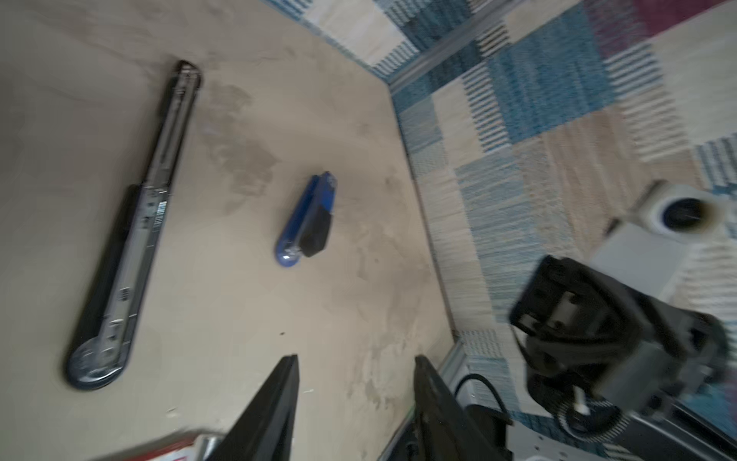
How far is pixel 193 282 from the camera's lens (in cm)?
25.6

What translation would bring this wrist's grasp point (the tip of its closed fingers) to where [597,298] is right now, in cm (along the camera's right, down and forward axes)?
(16.8, -0.3, 8.2)

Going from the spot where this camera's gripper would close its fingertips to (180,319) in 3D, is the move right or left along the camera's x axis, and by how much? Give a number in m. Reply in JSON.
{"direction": "left", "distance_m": 0.161}

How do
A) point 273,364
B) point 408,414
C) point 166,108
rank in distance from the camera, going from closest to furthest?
point 166,108
point 273,364
point 408,414

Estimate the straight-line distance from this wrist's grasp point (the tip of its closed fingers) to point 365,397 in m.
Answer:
0.36

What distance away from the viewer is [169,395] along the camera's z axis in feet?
0.73

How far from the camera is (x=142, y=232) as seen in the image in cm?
22.5

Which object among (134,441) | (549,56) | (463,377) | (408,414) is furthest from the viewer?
(463,377)

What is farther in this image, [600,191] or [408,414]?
[600,191]

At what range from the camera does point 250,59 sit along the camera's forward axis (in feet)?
1.25

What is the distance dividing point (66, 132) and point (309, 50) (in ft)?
1.34

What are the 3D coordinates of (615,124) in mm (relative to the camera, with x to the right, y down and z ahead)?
(527, -184, 515)

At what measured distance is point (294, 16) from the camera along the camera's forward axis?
0.51m

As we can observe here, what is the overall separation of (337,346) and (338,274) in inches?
3.90

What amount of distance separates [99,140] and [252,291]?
19.2 cm

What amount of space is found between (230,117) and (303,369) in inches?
12.38

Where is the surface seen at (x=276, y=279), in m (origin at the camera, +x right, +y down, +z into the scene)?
(-0.098, 0.067, 0.326)

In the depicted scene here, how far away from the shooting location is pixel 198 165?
0.941ft

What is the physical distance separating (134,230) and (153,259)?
28mm

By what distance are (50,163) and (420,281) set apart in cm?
59.9

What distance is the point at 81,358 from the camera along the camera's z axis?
0.19 meters

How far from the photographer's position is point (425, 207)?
0.77 meters

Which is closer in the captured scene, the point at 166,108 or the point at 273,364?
the point at 166,108

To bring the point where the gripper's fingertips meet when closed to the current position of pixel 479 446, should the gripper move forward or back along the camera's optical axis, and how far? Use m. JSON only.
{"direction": "back", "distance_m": 0.035}

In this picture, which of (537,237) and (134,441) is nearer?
(134,441)

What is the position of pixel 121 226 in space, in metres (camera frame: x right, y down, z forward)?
(-0.199, 0.003, 0.221)

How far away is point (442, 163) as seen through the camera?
2.422 ft
